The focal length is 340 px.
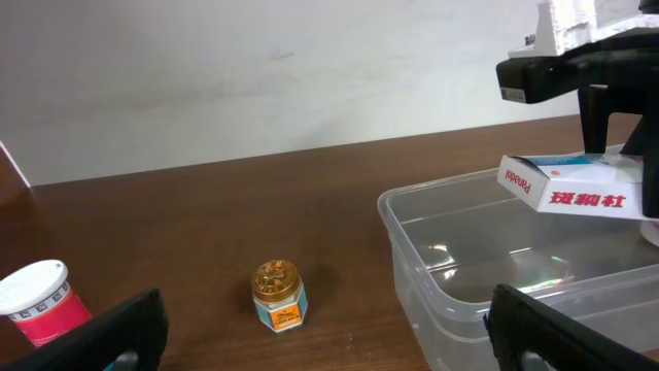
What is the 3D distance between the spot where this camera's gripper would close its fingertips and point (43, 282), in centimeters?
17.2

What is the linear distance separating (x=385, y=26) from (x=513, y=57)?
385 mm

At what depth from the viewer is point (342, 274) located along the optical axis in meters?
0.344

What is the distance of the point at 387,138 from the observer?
630mm

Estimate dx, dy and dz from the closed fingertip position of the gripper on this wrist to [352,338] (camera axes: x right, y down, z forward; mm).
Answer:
(20, 93, 182)

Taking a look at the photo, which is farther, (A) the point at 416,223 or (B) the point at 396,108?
(B) the point at 396,108

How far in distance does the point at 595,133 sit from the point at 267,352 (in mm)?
294

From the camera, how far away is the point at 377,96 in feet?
1.943

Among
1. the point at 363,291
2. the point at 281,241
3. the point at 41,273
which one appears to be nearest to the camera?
the point at 41,273

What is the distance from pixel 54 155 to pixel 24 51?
0.177m

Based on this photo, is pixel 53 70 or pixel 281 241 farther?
pixel 53 70

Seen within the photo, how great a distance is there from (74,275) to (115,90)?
1.051ft

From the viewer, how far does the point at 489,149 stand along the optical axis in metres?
0.544

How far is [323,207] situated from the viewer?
455 millimetres

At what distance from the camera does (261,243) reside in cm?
40.1

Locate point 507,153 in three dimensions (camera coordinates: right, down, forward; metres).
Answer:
(0.280, -0.053, 0.526)

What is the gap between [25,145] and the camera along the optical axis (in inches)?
23.26

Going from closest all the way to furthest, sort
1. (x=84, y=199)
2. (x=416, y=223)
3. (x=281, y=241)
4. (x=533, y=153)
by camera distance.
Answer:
(x=416, y=223) < (x=281, y=241) < (x=533, y=153) < (x=84, y=199)

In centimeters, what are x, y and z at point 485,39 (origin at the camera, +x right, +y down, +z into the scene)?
(26.2, -24.7, 56.0)

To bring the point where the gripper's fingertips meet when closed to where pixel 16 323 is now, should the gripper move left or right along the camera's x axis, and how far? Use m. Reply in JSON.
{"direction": "left", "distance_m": 0.162}

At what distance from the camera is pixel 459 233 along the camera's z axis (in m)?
0.313

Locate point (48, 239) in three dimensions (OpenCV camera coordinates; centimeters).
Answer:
(-39.3, 7.5, 46.2)

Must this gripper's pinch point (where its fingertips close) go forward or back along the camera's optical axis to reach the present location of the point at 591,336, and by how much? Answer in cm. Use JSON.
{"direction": "back", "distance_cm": 3.1}

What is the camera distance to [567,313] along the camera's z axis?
190mm

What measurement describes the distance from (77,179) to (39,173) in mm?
65

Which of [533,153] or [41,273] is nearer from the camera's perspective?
[41,273]

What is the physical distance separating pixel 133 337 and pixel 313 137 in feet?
1.822
